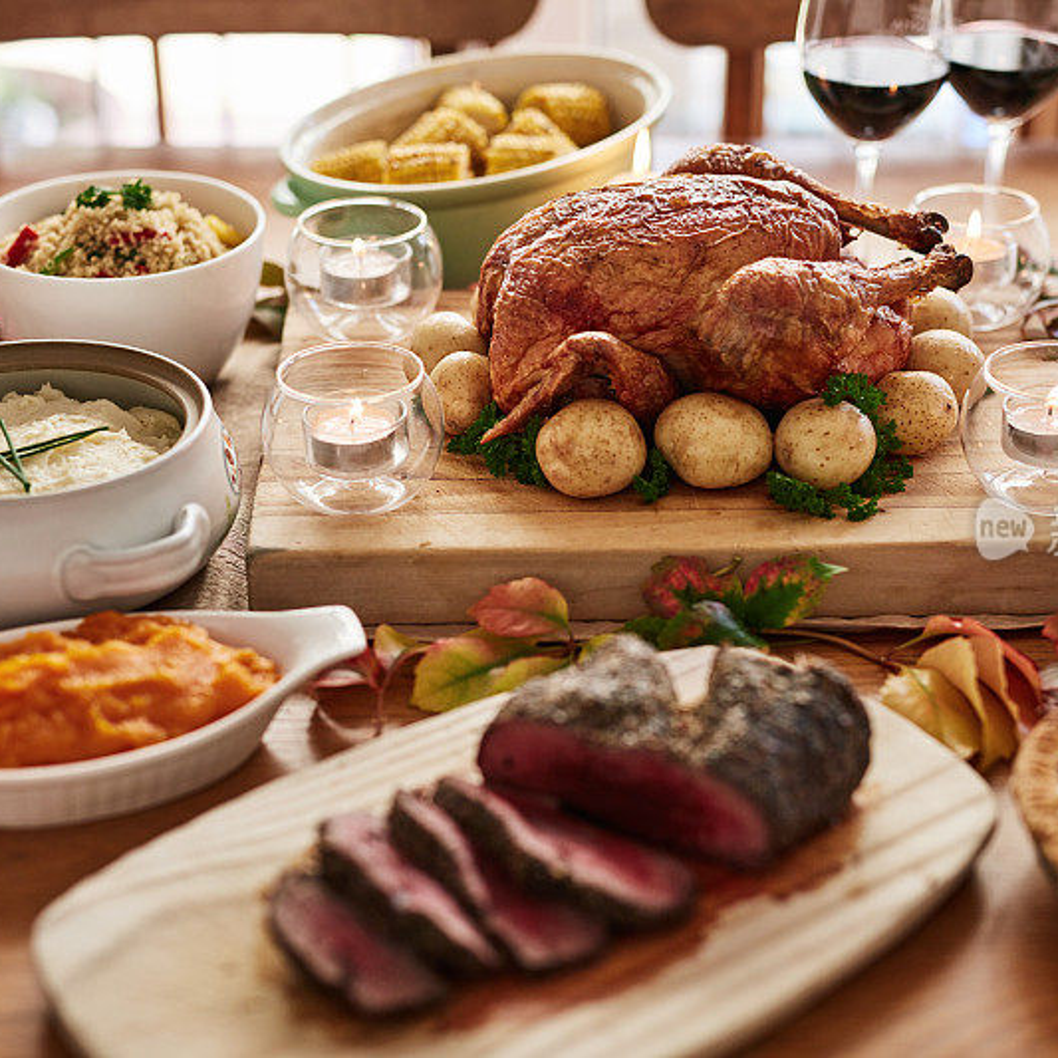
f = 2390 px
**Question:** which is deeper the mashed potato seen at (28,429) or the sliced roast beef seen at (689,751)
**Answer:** mashed potato

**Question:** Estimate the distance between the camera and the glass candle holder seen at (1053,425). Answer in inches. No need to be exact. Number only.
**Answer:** 42

